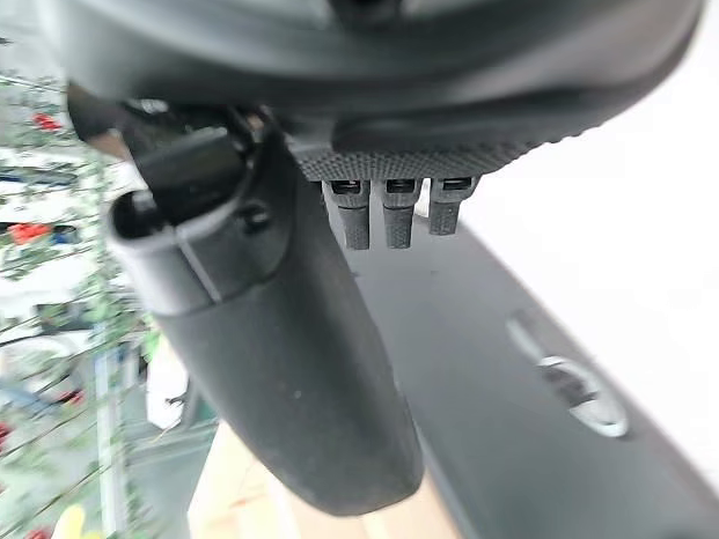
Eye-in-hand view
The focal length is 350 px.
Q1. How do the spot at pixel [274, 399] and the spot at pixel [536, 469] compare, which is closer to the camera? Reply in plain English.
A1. Should be the spot at pixel [274, 399].

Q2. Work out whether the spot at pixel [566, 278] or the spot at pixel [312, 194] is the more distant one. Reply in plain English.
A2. The spot at pixel [566, 278] sits farther back.

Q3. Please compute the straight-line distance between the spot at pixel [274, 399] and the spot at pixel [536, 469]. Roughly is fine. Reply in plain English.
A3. Best guess: 43cm.

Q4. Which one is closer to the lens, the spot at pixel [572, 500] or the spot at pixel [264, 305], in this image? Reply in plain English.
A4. The nearer one is the spot at pixel [264, 305].

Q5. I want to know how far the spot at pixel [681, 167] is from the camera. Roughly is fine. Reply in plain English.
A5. Its depth is about 50cm.

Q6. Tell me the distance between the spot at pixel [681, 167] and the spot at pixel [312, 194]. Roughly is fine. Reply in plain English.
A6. I'd say 65cm.

